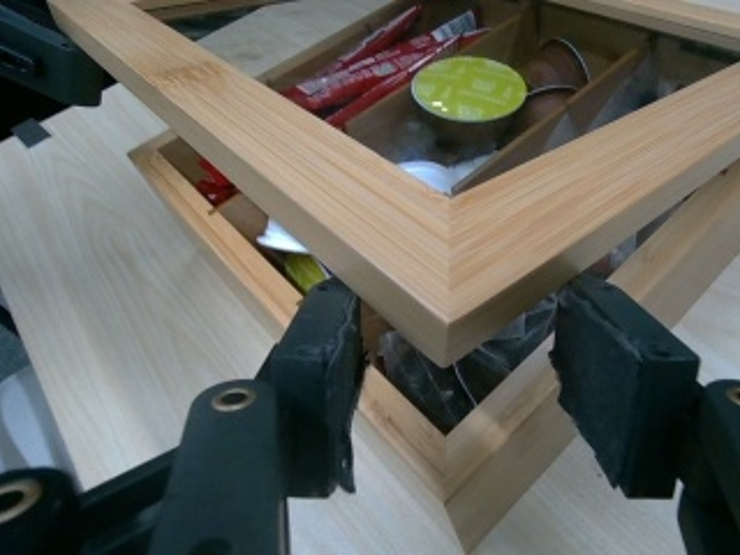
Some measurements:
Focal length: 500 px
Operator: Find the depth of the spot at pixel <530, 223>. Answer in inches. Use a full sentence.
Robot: Measured from the camera, the spot at pixel <530, 223> is 3.4 in away.
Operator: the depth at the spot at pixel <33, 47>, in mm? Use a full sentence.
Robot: The z-distance from the camera to the spot at pixel <33, 47> is 197 mm.
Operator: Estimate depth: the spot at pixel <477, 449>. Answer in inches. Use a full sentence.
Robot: The estimated depth of the spot at pixel <477, 449> from the camera is 5.0 in.
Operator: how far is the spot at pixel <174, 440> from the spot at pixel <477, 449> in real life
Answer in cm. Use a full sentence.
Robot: The Euclidean distance from the spot at pixel <477, 449> to the spot at pixel <174, 440> measures 16.3 cm.
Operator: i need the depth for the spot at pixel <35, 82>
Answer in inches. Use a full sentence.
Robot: In this image, the depth of the spot at pixel <35, 82> is roughly 8.1 in.
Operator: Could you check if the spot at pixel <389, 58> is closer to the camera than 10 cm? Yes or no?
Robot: No
